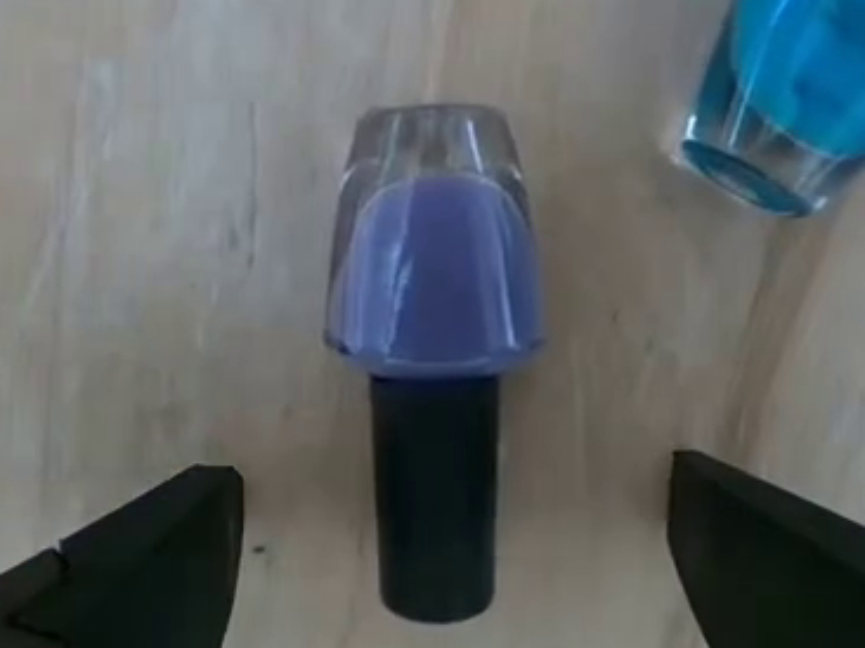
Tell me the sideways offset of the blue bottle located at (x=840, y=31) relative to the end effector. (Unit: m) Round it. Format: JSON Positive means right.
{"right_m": 0.04}

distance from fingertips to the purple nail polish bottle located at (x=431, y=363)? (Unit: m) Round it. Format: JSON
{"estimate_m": 0.03}

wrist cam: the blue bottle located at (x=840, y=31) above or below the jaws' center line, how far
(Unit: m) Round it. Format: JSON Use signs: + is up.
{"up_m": 0.06}

